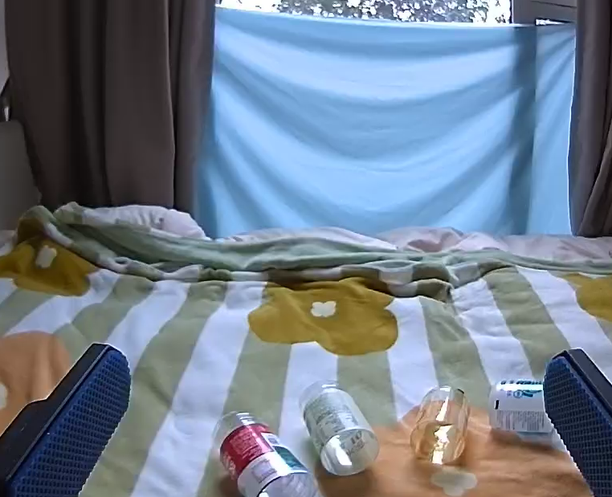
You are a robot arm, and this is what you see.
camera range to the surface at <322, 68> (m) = 1.26
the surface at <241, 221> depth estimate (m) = 1.35
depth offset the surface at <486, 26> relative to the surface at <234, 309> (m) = 0.39
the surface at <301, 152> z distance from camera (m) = 1.31
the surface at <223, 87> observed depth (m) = 1.28
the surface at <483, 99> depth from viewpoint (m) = 1.26
